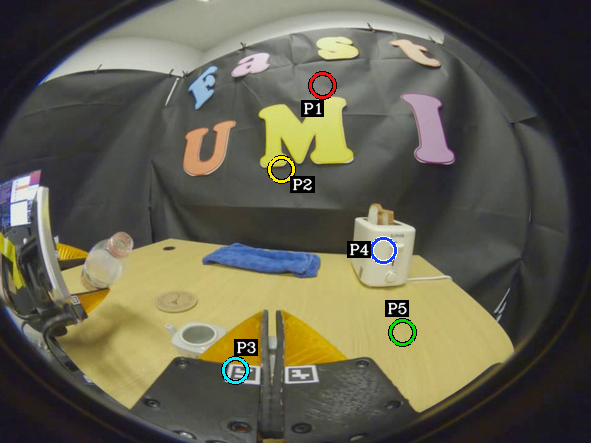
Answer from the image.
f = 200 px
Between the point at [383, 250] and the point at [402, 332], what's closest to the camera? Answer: The point at [402, 332].
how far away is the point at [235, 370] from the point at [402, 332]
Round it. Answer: 31 centimeters.
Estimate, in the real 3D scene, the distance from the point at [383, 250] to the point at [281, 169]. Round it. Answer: 50 centimeters.
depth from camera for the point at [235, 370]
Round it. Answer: 6 centimeters.
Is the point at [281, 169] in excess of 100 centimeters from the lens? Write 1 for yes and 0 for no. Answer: 0
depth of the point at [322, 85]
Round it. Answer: 61 centimeters.
